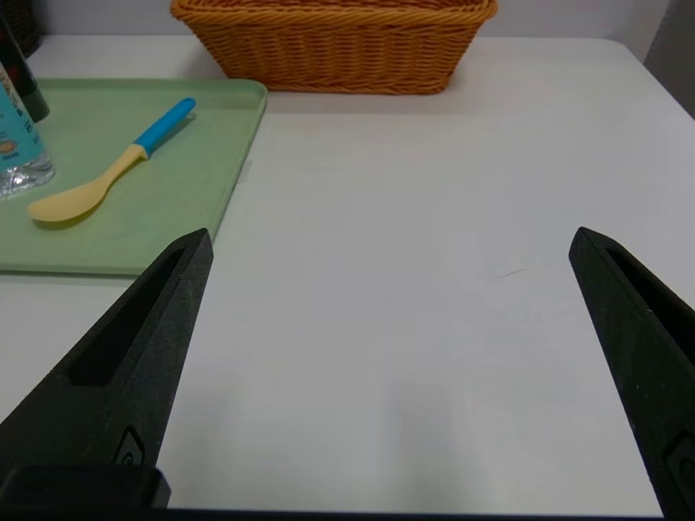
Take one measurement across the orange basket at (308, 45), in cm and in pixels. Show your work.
Actual span ≈ 24.5 cm
Opposite edges: (205, 47), (468, 47)
Span in pixels = 468 - 205 = 263 px
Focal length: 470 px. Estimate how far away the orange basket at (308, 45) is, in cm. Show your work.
Distance = focal length · actual span / span in pixels = 470 · 24.5 / 263 = 43.8 cm
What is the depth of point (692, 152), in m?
0.389
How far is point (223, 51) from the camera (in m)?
0.440
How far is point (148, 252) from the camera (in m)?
0.312
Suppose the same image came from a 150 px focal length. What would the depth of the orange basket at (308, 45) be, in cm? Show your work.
Distance = focal length · actual span / span in pixels = 150 · 24.5 / 263 = 14.0 cm
